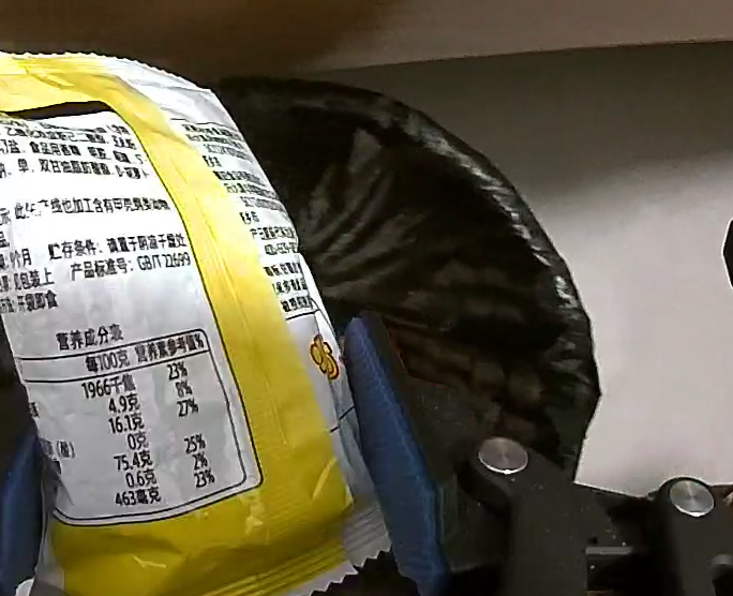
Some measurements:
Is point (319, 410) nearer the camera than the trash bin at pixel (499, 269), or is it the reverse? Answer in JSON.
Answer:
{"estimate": "point (319, 410)"}
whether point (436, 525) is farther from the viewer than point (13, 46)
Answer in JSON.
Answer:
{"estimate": false}
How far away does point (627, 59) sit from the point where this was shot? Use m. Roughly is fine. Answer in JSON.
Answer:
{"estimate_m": 0.65}
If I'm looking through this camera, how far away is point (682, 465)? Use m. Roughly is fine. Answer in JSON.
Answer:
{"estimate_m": 0.65}
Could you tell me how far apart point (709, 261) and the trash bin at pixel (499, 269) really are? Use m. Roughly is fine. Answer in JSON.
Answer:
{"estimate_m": 0.48}
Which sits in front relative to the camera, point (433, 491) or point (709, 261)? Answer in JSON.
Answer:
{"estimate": "point (433, 491)"}
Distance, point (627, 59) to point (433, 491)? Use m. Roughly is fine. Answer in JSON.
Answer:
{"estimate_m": 0.69}
